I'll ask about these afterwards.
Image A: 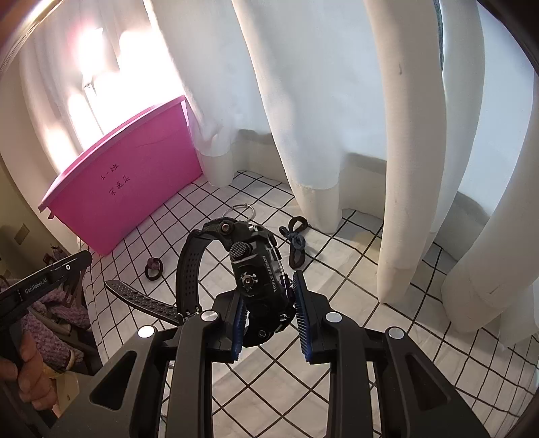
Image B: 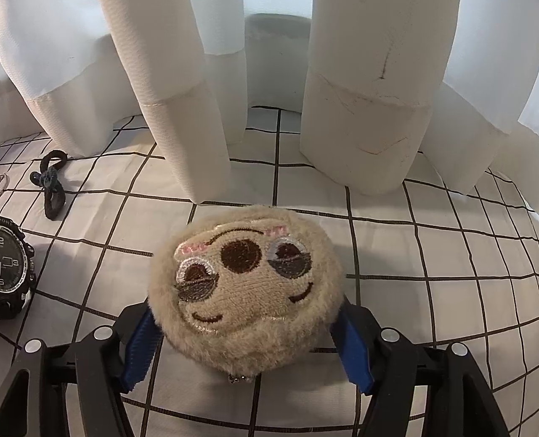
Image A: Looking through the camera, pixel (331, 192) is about 0.227 m away.
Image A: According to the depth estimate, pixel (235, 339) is 0.070 m from the camera.
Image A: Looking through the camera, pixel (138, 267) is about 0.296 m away.
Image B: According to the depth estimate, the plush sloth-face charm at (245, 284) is 0.082 m from the camera.
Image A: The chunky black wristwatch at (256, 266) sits 0.090 m from the camera.
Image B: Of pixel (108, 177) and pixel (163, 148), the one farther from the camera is pixel (108, 177).
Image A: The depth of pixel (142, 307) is 0.128 m.
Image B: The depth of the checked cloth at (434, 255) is 0.139 m.
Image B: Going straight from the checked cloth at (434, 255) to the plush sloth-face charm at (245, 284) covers 0.126 m.
